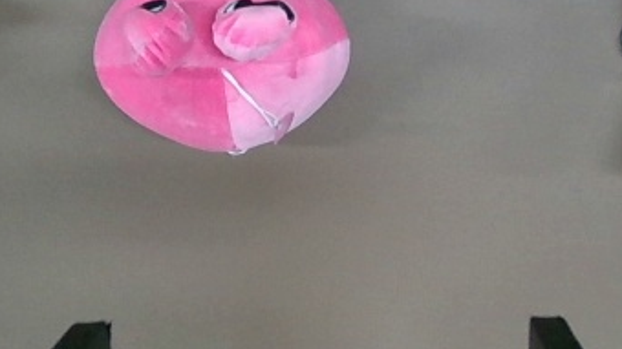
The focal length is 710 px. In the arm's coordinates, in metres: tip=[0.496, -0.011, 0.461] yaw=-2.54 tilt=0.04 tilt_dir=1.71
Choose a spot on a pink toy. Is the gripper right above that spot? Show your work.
Pink toy: pixel (220, 53)
Where the gripper would land: (359, 63)
Gap right in the picture ≈ -0.088 m
Gap up in the picture ≈ 0.029 m
Picture right, in the arm's axes = (cos(yaw), sin(yaw)) = (cos(-2.54), sin(-2.54)) = (-0.824, -0.566)
Picture up, in the arm's axes = (-sin(yaw), cos(yaw)) = (0.566, -0.824)
Move = gap right × picture right + gap up × picture up = -0.088 × (-0.824, -0.566) + 0.029 × (0.566, -0.824) = (0.089, 0.026) m
New position = tip + move = (0.496, -0.011) + (0.089, 0.026) = (0.585, 0.015) m
Distance to move = √(0.089² + 0.026²) = 0.093 m
Lined up (within 0.02 m)? 0.093 ≥ 0.02, so no
